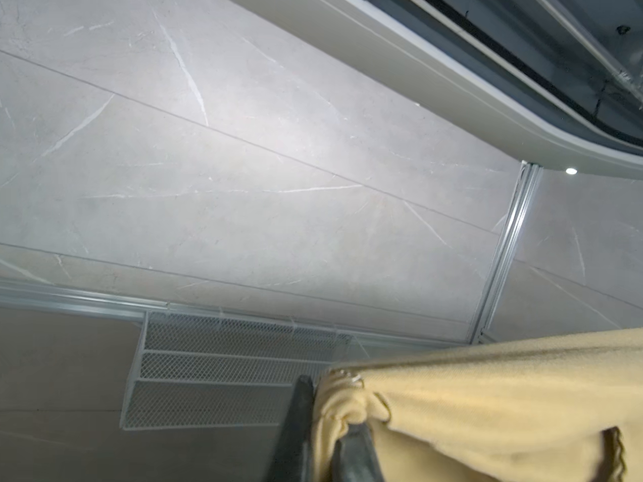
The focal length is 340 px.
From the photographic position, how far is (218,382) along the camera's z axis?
0.630 metres

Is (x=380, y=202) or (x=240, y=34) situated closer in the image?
(x=240, y=34)

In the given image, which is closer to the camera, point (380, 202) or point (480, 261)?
point (380, 202)

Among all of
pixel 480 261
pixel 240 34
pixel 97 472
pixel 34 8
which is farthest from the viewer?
pixel 480 261

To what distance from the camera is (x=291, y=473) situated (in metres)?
0.069

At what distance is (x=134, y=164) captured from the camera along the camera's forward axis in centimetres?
53.2

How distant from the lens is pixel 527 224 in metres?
0.923

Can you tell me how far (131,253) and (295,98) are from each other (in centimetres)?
37.9

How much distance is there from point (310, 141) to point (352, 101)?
0.118 meters

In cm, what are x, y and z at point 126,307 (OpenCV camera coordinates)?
(-32.6, 10.0, 58.6)

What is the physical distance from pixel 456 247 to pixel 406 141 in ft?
1.034

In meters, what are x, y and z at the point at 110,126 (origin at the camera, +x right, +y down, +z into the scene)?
(-0.320, -0.165, 0.504)

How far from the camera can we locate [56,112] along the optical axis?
47.2 cm

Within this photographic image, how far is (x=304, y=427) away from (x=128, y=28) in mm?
590

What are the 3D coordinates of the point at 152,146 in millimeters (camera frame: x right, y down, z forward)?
(-271, -144, 535)

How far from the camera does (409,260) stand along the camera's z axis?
32.81 inches

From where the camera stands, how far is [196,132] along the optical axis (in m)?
0.556

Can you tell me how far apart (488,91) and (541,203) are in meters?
0.501

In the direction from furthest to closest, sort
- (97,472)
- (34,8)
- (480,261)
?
(480,261)
(97,472)
(34,8)

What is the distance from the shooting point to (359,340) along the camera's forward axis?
2.663 feet

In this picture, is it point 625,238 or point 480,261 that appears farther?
point 480,261

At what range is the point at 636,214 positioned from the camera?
72.5 centimetres

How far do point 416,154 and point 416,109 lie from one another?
0.092 metres
